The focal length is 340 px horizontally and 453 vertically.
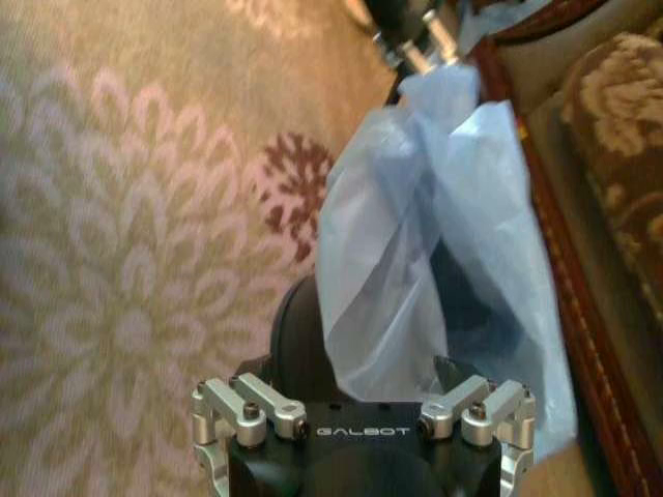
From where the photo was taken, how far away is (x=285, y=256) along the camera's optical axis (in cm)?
53.7

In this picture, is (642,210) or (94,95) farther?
(642,210)

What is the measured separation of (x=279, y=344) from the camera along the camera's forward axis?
460 mm

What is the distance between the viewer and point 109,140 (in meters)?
0.434

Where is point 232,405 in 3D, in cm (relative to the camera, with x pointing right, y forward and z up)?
(-4.0, 13.0, -4.4)

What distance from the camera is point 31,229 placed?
355mm

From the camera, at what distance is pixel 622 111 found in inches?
28.15

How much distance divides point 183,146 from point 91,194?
0.440ft

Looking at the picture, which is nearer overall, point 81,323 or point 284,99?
point 81,323

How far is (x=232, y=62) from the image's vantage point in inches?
24.02

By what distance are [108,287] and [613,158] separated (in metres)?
0.933

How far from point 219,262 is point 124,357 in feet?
0.474

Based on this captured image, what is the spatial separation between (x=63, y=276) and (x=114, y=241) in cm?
5.7

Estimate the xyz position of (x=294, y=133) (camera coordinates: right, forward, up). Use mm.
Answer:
(-78, 646, 176)

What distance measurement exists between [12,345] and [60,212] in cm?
11.6

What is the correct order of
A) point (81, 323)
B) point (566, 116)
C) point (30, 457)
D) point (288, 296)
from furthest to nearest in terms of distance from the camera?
1. point (566, 116)
2. point (288, 296)
3. point (81, 323)
4. point (30, 457)

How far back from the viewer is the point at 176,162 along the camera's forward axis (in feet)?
1.574

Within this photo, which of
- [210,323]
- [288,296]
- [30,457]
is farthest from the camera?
[288,296]

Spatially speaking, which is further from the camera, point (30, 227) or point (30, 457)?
point (30, 227)

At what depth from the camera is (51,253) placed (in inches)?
14.12

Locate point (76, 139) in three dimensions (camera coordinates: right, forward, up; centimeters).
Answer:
(-32.0, 41.1, 10.8)

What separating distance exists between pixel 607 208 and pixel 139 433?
0.897 m

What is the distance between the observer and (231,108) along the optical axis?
573 mm
